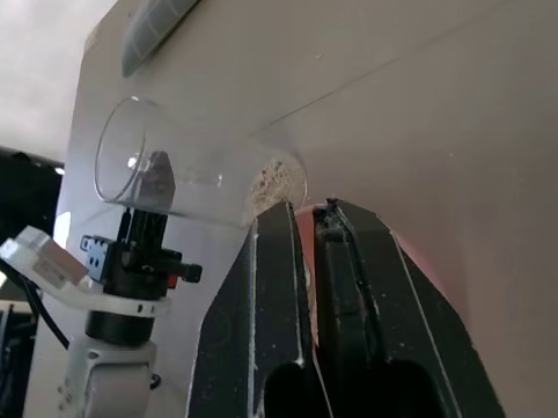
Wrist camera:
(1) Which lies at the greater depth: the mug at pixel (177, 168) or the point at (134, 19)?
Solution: the point at (134, 19)
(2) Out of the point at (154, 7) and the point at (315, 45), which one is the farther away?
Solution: the point at (154, 7)
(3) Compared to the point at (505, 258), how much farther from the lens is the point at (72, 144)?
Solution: 22.7 inches
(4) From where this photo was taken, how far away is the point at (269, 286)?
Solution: 2.6 inches
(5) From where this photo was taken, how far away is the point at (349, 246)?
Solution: 2.9 inches
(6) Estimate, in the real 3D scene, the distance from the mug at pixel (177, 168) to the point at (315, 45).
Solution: 5.7 inches
